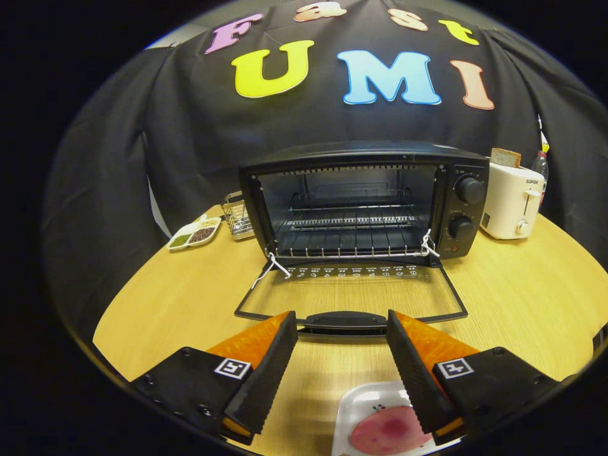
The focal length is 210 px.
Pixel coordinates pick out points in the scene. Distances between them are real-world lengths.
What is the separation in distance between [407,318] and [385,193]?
396 mm

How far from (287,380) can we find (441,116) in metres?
0.859

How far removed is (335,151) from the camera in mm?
226

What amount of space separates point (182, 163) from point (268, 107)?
42.7 cm

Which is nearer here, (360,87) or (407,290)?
(407,290)

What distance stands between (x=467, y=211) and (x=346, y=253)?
0.179 meters

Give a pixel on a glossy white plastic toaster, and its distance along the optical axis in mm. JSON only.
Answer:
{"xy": [512, 199], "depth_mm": 216}

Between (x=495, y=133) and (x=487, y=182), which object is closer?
(x=487, y=182)

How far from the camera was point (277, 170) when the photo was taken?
241 millimetres

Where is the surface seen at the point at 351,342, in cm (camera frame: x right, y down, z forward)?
(4.4, 13.7, 18.2)

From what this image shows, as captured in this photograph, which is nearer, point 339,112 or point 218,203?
point 339,112

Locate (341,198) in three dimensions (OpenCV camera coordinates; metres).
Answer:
(0.082, -0.077, 0.459)

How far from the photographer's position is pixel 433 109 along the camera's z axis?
1.625 feet

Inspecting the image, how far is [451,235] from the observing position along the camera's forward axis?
23.2 centimetres

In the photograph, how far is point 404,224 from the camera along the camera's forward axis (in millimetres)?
322

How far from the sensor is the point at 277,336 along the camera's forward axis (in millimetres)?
105

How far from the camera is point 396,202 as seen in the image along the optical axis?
0.414m

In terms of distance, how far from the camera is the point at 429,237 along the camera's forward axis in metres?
0.243

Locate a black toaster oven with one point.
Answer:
[365, 199]
